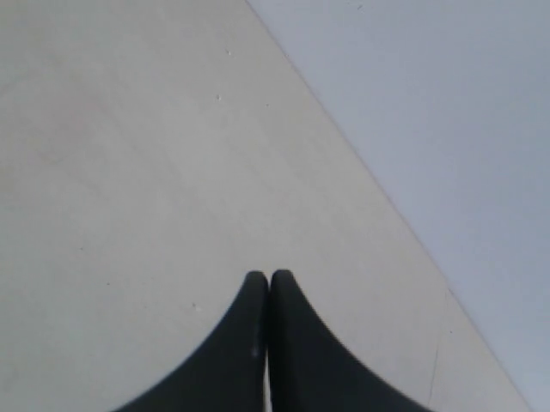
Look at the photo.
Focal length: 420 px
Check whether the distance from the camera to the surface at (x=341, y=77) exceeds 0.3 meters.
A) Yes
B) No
A
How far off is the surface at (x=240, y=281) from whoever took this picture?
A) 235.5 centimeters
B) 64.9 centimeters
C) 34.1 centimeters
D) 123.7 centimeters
C
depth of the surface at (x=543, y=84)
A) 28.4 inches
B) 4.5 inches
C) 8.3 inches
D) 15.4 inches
D
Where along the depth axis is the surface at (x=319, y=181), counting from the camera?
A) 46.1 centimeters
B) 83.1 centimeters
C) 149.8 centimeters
A
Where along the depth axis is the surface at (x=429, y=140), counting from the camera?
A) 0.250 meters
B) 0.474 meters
B
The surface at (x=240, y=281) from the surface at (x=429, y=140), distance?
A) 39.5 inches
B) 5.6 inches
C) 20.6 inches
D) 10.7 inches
D
